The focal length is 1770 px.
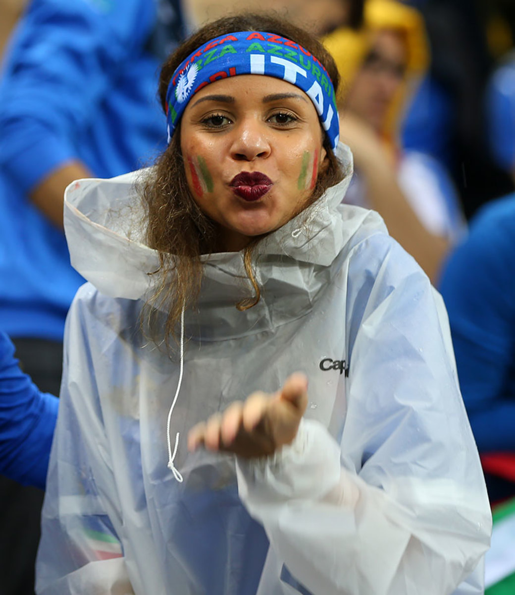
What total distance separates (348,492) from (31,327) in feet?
7.32

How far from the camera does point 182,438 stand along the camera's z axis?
305cm

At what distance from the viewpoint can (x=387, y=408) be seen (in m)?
2.67

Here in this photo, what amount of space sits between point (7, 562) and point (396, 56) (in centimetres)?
340

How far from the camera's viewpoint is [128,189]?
3.34 m

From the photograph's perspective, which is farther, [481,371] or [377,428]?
[481,371]

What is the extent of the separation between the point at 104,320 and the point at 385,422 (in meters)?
0.76

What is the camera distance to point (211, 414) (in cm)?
305

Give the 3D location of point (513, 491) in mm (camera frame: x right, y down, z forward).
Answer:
(605, 458, 4180)

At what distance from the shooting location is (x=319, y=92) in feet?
9.91

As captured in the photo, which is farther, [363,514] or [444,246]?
[444,246]

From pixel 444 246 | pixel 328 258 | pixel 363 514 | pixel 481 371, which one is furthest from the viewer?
pixel 444 246

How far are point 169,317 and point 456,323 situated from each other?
163 centimetres

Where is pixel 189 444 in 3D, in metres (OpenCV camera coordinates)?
(-0.09, 0.19, 2.31)

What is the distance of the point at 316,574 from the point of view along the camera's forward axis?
2461mm

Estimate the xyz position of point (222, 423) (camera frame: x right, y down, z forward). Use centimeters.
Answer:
(-4, 16, 228)

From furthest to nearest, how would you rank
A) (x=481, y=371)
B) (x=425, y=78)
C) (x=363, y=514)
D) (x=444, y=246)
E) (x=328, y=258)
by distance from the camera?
(x=425, y=78) > (x=444, y=246) > (x=481, y=371) > (x=328, y=258) > (x=363, y=514)

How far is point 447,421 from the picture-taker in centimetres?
262

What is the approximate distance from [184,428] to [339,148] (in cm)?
62

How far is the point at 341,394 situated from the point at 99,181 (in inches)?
27.5

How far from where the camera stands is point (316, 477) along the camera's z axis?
2406 millimetres

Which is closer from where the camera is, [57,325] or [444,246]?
[57,325]

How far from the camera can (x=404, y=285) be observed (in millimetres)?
2852
